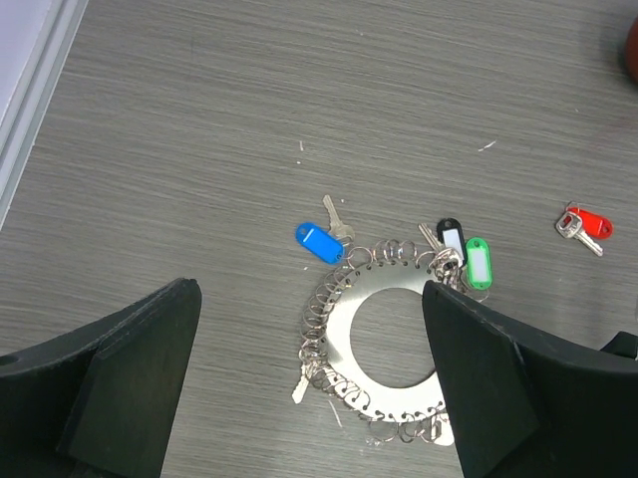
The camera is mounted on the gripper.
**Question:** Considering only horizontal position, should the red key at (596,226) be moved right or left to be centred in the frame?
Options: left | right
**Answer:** left

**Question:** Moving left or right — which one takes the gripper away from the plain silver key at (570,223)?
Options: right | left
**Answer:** left

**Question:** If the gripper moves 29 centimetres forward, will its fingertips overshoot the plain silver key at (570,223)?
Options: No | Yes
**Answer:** Yes

